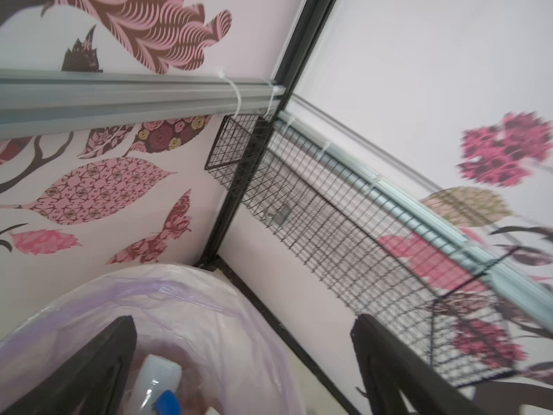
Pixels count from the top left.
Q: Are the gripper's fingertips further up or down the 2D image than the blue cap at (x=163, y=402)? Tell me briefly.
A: The gripper's fingertips are further up in the 2D image.
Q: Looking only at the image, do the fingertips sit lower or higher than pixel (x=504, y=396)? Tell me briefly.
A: The fingertips are higher in the image.
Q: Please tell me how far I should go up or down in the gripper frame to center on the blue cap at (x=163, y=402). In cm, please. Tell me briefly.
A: Go 27.4 centimeters down.
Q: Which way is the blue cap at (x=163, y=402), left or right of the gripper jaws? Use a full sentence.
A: With the gripper as reference, the blue cap at (x=163, y=402) sits to the left.
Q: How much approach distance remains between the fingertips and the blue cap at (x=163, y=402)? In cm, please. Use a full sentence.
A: Along where the gripper points, the separation between its tips and the blue cap at (x=163, y=402) is 9.9 centimeters.
